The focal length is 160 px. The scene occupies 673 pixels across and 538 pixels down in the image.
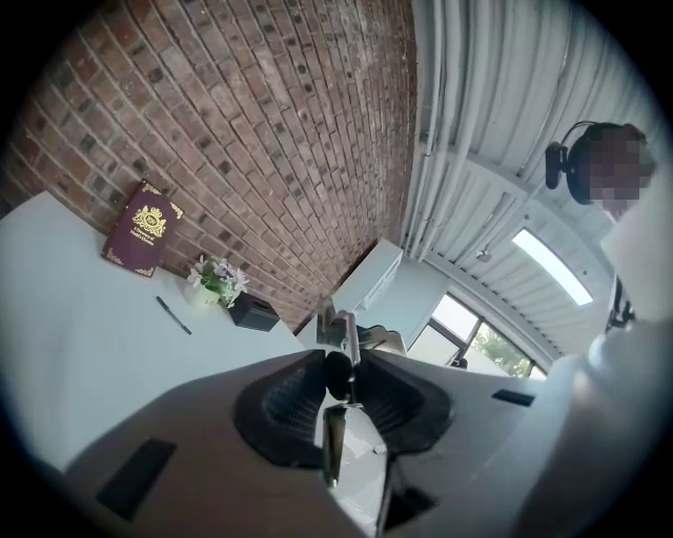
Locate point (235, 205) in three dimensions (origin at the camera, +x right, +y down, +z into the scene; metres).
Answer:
(-0.378, -0.236, 0.498)

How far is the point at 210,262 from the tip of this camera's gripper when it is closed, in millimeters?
566

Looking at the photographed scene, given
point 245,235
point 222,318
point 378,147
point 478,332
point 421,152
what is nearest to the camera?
point 222,318

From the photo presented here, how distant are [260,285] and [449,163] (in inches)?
79.84

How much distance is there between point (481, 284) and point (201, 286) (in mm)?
3394

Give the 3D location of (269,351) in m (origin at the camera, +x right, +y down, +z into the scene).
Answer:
(-0.277, 0.333, 0.571)

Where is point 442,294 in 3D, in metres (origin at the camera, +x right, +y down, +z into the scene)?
(1.790, 0.434, 2.428)

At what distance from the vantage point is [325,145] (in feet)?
2.010

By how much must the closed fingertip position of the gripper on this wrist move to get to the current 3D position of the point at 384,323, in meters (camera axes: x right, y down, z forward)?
(0.746, 0.824, 2.351)

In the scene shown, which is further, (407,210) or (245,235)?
(407,210)

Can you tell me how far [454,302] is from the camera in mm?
2588

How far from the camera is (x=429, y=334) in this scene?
97.41 inches

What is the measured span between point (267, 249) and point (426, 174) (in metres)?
1.601

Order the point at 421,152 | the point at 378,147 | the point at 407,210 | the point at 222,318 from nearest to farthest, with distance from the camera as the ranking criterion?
1. the point at 222,318
2. the point at 378,147
3. the point at 421,152
4. the point at 407,210

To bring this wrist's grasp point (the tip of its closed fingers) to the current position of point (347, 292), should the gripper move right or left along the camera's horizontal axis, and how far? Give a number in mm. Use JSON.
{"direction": "right", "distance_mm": 81}

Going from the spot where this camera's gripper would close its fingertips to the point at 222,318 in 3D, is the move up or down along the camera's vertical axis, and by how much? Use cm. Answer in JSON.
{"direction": "down", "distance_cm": 12.8}

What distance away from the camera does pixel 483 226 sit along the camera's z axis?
155.4 centimetres

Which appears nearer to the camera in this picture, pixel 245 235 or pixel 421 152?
pixel 245 235

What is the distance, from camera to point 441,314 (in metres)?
2.577

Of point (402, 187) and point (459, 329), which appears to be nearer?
point (402, 187)

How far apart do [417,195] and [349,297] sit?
53.26 inches

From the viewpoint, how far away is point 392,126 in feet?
2.686

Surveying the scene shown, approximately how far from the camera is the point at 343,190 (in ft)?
2.904

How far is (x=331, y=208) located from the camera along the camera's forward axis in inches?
35.73

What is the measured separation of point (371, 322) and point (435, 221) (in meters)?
1.775

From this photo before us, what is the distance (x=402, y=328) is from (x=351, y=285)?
1.493 metres

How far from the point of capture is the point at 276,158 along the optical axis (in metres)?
0.503
